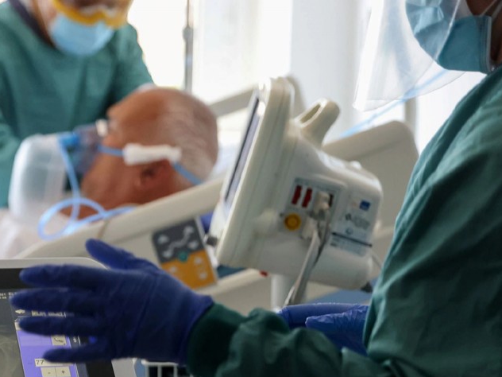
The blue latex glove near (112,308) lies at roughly 1.46 m from the camera.
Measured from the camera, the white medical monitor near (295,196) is 2.09 m away.
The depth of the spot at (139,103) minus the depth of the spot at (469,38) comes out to 1.29 m.
